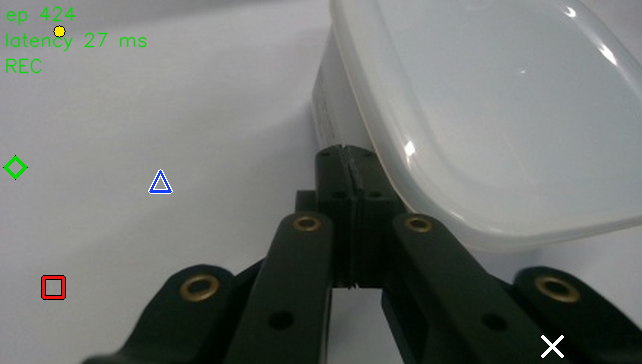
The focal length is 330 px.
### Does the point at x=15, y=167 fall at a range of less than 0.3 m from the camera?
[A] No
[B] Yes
[B]

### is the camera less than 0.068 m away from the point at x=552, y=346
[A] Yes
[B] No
[A]

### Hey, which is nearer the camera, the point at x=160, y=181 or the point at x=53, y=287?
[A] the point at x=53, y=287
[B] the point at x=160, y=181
[A]

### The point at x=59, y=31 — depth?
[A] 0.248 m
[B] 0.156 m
[B]

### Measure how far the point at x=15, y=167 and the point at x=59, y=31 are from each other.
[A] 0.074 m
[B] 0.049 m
[A]

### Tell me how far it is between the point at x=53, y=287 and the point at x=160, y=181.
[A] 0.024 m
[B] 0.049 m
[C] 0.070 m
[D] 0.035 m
[B]

